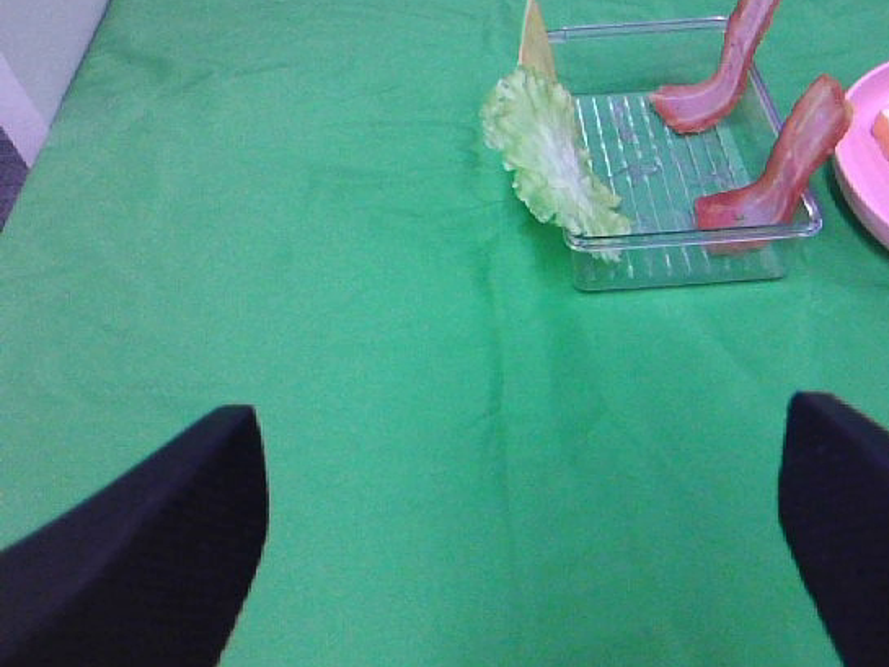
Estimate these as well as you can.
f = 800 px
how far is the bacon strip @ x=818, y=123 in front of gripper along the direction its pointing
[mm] 312 mm
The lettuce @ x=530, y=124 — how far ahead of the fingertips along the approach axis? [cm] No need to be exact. 33 cm
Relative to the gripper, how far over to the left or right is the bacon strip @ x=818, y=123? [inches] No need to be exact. 6 in to the right
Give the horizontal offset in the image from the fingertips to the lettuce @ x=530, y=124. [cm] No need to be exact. 1 cm to the right
